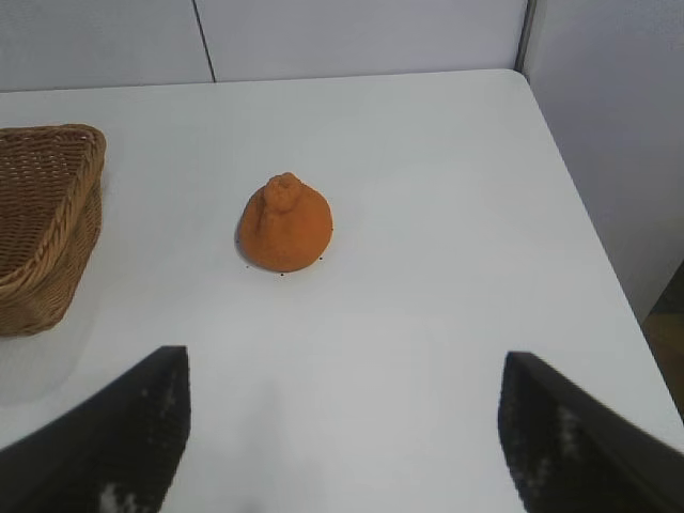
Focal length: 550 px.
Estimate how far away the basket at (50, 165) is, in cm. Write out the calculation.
True size: about 17.3 cm
Opposite edges: (52, 127), (52, 325)
Size in pixels = 325 - 127 = 198 px
Distance = focal length * true size / size in pixels = 550 * 17.3 / 198 = 48.1 cm
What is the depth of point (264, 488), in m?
0.35
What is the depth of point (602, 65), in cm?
66.9
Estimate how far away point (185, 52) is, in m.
0.68
